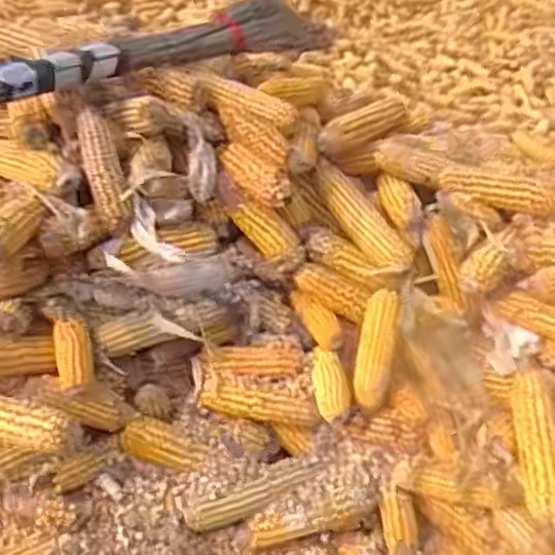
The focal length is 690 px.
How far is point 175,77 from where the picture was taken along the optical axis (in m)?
0.933

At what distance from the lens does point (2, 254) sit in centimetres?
75.6

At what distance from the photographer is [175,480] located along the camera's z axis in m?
0.878

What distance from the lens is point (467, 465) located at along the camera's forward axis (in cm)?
87.6

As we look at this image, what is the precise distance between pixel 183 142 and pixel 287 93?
24.0 cm

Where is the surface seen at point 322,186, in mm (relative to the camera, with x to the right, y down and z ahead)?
(61, -125, 948)

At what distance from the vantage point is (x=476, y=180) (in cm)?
94.1

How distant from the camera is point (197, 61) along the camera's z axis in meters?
1.056

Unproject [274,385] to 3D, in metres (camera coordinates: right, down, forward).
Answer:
(-0.003, 0.145, 0.932)

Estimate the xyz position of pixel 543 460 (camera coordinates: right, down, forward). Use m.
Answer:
(0.318, 0.220, 0.838)

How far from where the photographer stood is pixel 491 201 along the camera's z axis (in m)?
0.941

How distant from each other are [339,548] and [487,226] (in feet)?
1.564

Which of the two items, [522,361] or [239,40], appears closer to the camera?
[522,361]

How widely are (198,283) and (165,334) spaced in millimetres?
78

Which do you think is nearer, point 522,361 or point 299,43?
point 522,361

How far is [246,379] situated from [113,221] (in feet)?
0.890

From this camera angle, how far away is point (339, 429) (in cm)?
91.1

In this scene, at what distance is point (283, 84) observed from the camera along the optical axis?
42.32 inches

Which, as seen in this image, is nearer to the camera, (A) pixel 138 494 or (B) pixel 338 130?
(A) pixel 138 494

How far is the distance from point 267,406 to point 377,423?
0.485 ft

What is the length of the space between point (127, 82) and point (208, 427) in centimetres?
46.5

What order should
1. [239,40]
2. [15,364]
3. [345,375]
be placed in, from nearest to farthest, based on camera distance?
[15,364]
[345,375]
[239,40]

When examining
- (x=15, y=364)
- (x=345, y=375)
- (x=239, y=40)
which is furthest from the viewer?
(x=239, y=40)
